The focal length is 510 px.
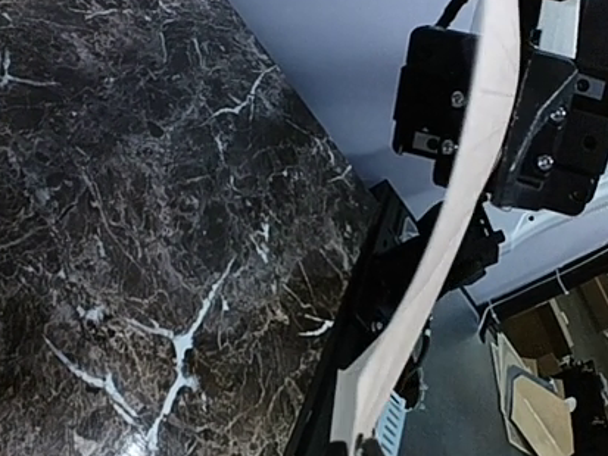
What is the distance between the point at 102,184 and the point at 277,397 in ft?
0.663

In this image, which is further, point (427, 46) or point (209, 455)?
point (209, 455)

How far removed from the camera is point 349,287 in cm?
53.4

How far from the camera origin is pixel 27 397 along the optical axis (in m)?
0.227

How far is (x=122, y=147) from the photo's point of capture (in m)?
0.362

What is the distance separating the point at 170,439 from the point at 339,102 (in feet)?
1.815

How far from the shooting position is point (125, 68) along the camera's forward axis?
15.78 inches

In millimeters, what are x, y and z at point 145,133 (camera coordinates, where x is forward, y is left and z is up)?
(388, 128, 74)

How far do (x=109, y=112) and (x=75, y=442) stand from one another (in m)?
0.241

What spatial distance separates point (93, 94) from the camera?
0.358 metres

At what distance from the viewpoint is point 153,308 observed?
32.4cm

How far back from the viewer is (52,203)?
29.2 cm

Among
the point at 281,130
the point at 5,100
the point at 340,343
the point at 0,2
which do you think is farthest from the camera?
the point at 281,130

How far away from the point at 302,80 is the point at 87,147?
445 millimetres

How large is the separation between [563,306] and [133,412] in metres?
4.024

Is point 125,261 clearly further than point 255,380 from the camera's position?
No

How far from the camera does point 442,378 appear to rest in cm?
59.9

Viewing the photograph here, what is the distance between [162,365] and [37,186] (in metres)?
0.137

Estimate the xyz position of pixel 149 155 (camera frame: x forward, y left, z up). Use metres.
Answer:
(0.382, 0.122, 0.056)

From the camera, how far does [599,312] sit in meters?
4.568

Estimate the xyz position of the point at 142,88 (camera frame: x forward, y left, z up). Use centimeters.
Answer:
(40.8, 14.0, 11.7)

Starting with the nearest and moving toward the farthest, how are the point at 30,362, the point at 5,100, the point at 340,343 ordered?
the point at 30,362, the point at 5,100, the point at 340,343

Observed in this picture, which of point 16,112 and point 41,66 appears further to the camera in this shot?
point 41,66
